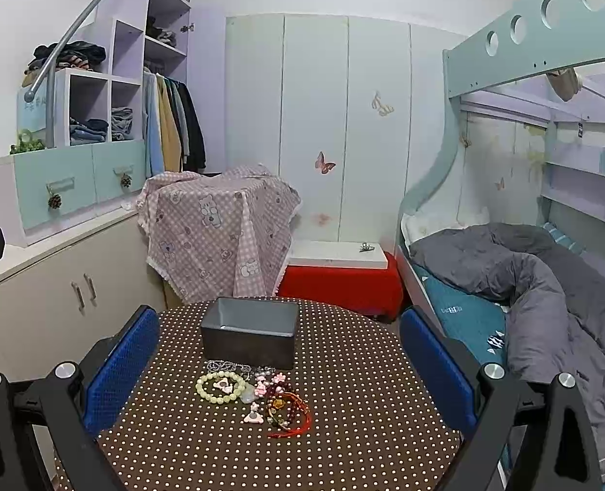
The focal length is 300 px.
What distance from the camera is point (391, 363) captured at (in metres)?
0.445

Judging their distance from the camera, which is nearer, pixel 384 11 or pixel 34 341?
pixel 34 341

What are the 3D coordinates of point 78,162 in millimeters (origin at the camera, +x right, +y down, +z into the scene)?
(-789, -284, 815)

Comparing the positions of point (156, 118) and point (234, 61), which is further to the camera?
point (234, 61)

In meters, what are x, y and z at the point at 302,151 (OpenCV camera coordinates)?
(0.006, -0.561, 1.746)

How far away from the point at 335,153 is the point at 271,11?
39.79 inches

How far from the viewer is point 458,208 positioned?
5.777 ft

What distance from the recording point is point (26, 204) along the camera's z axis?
612 millimetres

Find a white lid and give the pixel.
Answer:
(328, 254)

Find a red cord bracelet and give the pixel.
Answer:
(292, 418)

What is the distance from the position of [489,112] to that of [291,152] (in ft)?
4.348

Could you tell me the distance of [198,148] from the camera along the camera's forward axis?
5.182 feet

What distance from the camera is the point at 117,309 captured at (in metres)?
0.986

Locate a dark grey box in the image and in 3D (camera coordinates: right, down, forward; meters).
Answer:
[250, 338], at (-0.073, 0.135, 0.415)

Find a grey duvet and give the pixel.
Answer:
[547, 292]

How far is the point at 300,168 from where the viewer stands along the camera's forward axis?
178.3 cm

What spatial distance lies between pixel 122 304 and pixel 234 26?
1.700 m

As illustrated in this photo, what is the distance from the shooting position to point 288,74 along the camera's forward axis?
5.197 feet

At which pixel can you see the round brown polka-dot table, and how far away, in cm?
(279,467), 27.0 cm

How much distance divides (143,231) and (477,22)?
236.2 centimetres

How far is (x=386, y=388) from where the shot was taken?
396 mm

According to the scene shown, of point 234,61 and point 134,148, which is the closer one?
point 134,148

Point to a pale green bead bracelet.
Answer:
(222, 387)
